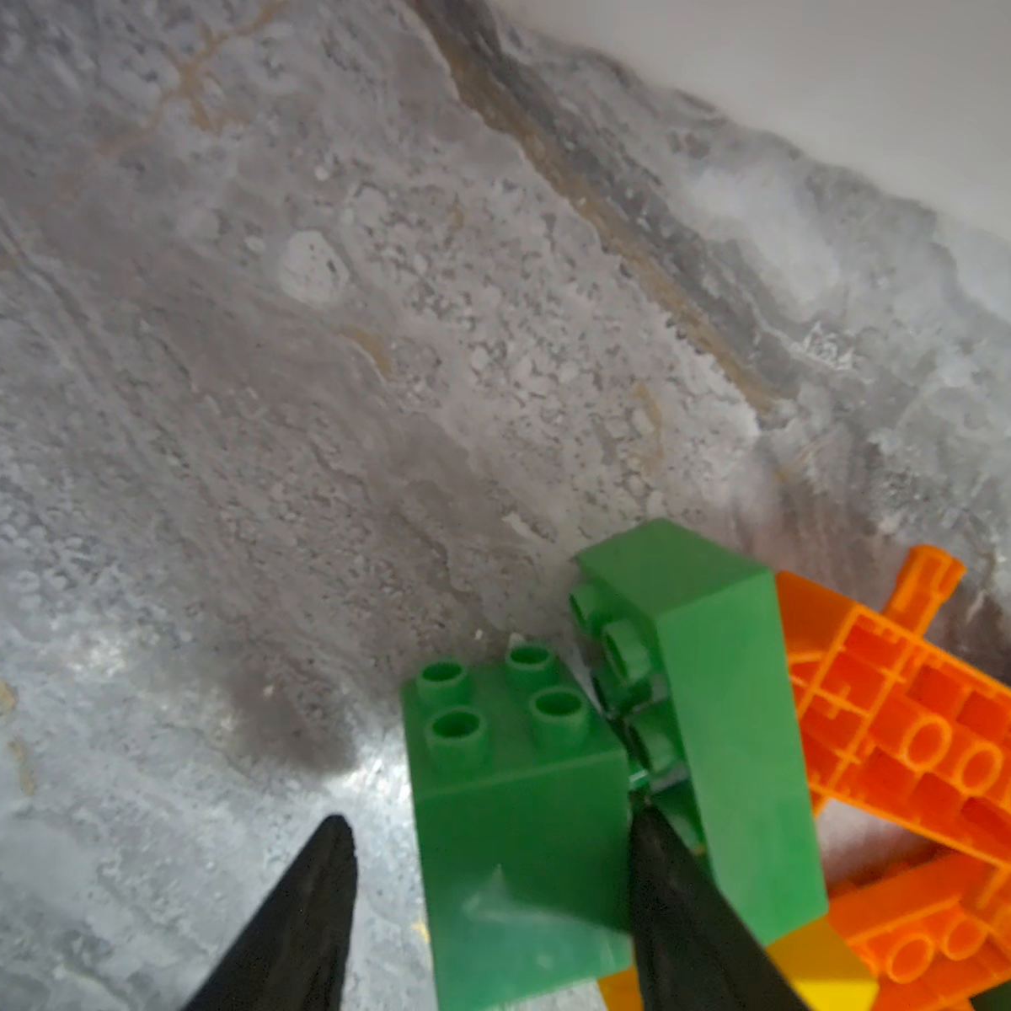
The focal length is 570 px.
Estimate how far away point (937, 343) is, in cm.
11.5
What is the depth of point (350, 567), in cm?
10.0
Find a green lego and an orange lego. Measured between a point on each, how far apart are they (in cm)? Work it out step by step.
Green lego: at (519, 763), depth ≈ 8.2 cm
Orange lego: at (929, 746), depth ≈ 11.1 cm
Difference in the image plane ≈ 8.2 cm
Depth difference = 11.1 - 8.2 = 2.9 cm
Total distance = √(difference in the image plane² + depth difference²) = √(8.2² + 2.9²) = 8.7 cm
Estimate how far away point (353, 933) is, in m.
0.116
